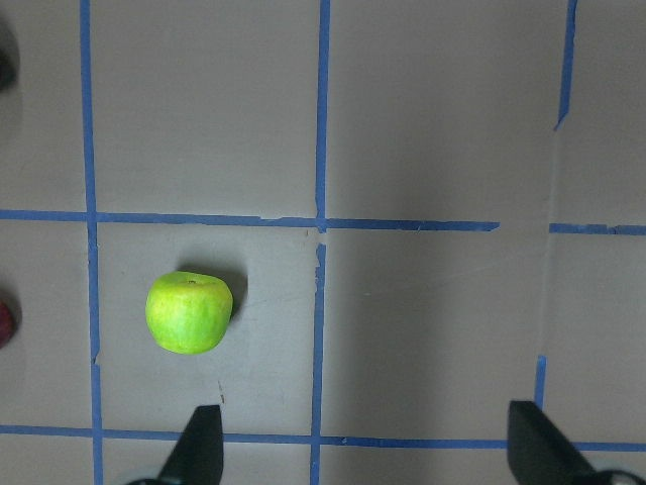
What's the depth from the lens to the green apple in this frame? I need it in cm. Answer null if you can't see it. 42.3 centimetres.
